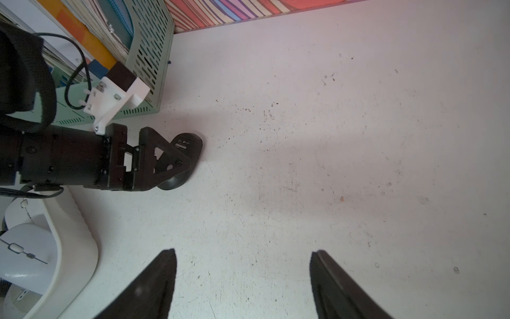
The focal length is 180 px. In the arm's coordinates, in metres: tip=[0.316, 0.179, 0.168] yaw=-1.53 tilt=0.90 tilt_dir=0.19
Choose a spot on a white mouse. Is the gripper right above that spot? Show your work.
White mouse: at (34, 271)
Going straight down, the gripper lands at: (268, 251)
Offset right in the image ≈ -0.299 m
Offset up in the image ≈ -0.026 m
Image right, in the arm's axes = (cos(yaw), sin(yaw)) = (cos(-1.53), sin(-1.53)) = (0.041, -0.999)
Image up, in the arm's axes = (-sin(yaw), cos(yaw)) = (0.999, 0.041)
Move = offset right · image right + offset up · image up = -0.299 · (0.041, -0.999) + (-0.026) · (0.999, 0.041) = (-0.038, 0.298) m
Goal = tip + move = (0.316, 0.179) + (-0.038, 0.298) = (0.278, 0.477) m
Distance to move = √((-0.038)² + 0.298²) = 0.300 m
Lined up (within 0.02 m)? 0.300 ≥ 0.02, so no
